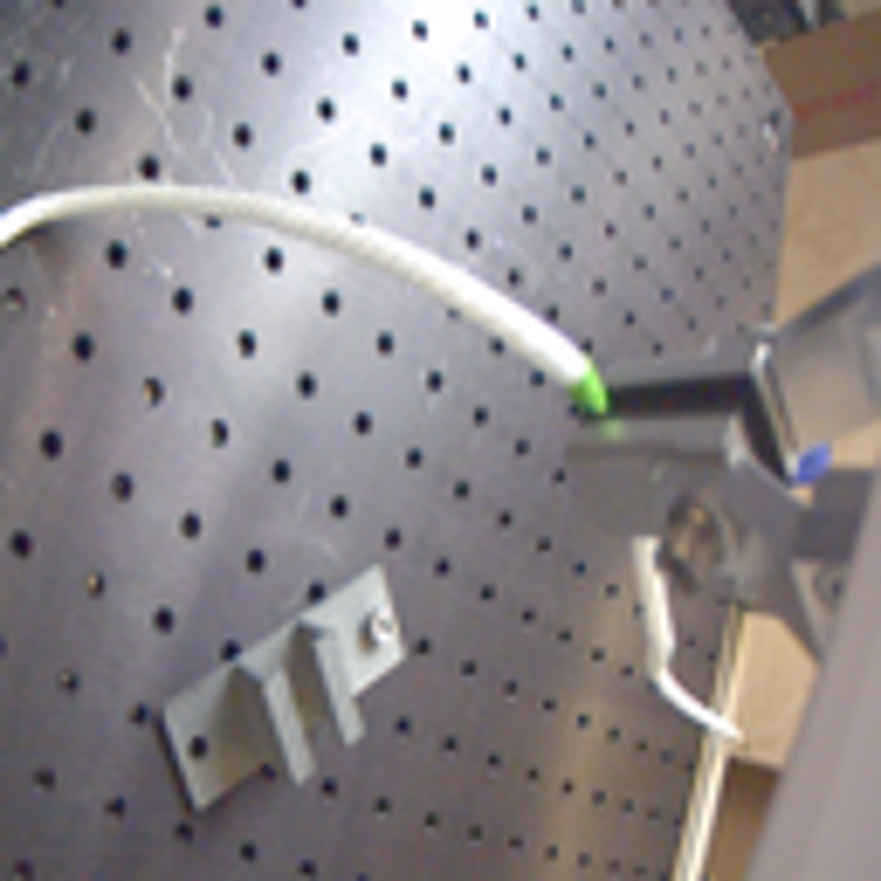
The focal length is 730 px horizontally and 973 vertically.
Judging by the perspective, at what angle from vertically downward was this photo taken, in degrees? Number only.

36

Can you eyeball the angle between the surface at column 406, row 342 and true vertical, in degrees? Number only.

90

